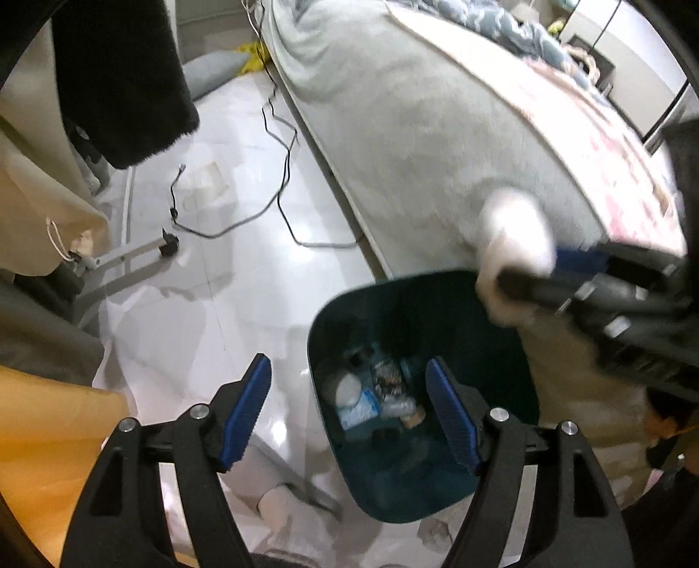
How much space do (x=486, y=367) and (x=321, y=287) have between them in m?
0.352

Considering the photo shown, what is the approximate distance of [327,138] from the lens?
1.691 feet

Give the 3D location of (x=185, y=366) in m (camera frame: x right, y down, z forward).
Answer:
(-0.308, 0.147, 0.430)

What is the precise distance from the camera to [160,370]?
0.415m

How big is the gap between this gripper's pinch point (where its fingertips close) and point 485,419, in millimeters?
75

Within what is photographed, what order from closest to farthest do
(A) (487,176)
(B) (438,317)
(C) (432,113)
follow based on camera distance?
(A) (487,176) → (C) (432,113) → (B) (438,317)

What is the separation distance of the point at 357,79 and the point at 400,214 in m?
0.263

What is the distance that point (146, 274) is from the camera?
1.557ft

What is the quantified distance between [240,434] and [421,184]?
1.047 ft

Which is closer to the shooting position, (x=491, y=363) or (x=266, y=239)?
(x=491, y=363)

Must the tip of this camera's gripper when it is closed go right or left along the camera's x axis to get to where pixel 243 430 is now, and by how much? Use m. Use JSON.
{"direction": "left", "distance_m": 0.035}

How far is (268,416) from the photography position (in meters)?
0.436

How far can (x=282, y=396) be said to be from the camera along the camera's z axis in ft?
1.491

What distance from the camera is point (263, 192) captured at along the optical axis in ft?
1.992

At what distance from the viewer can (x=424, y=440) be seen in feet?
1.407

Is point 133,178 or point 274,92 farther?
point 274,92

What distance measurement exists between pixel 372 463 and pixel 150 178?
0.886 m

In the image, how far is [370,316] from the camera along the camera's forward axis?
0.342m

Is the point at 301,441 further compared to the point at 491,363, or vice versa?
the point at 301,441

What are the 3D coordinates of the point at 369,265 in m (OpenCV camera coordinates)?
(0.049, -0.053, 0.580)

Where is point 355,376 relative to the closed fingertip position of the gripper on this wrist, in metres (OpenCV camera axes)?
(0.015, 0.120, 0.334)

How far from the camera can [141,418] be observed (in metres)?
0.368

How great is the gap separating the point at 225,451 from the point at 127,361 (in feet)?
1.794

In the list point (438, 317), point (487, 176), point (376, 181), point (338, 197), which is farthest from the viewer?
point (338, 197)

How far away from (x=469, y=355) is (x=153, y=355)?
556mm

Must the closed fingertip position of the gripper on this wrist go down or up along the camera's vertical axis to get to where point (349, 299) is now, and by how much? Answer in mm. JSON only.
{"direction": "up", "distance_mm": 26}

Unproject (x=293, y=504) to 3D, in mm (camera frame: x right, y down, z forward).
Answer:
(-91, 361, 339)
